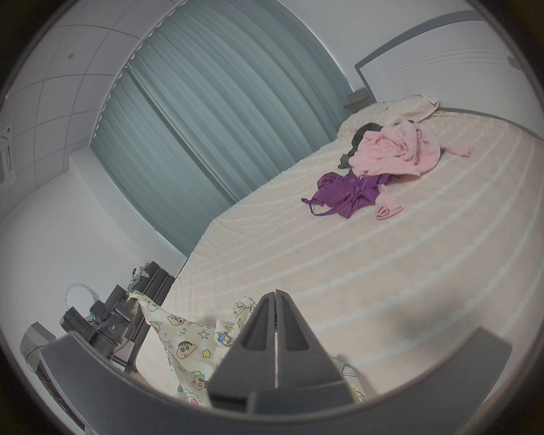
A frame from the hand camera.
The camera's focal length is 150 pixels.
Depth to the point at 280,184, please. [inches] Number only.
39.3
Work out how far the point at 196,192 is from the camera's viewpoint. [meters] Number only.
1.704
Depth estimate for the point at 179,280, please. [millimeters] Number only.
842
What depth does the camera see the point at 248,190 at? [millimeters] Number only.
1670
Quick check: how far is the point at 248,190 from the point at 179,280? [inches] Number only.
45.9
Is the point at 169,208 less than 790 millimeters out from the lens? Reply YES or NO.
NO
